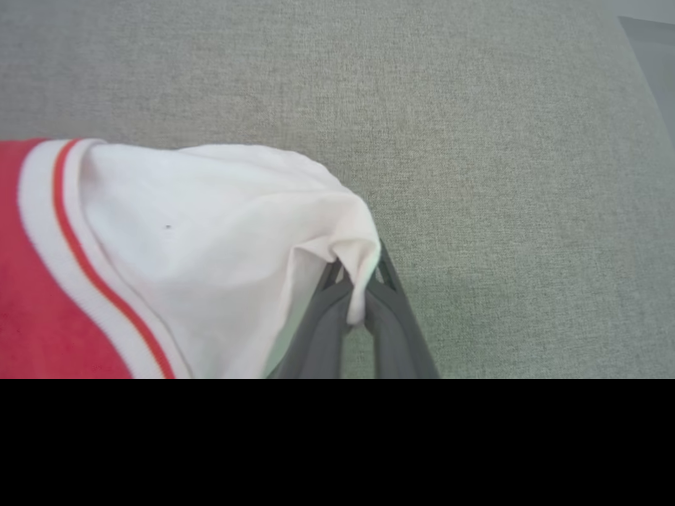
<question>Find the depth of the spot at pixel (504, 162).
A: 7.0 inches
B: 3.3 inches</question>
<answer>A</answer>
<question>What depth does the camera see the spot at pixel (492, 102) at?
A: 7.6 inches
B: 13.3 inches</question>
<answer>A</answer>
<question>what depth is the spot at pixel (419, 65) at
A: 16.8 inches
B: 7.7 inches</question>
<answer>B</answer>
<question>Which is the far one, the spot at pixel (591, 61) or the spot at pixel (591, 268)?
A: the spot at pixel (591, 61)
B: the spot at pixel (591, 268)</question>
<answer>A</answer>
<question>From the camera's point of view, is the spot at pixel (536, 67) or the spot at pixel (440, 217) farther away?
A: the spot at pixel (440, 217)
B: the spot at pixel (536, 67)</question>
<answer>B</answer>
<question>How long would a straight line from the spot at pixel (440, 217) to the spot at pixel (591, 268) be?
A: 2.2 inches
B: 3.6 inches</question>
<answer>B</answer>
